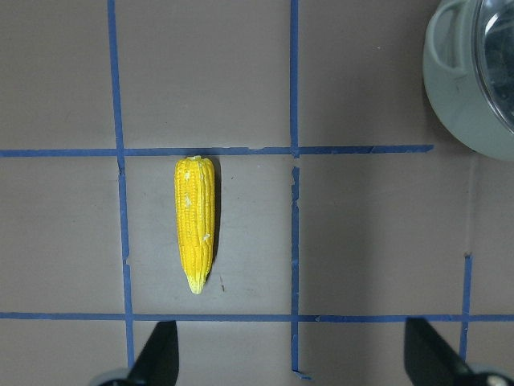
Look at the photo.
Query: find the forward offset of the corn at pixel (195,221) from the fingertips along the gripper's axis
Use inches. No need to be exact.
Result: 12 inches
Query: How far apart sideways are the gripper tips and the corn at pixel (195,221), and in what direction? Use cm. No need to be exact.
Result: left by 10 centimetres
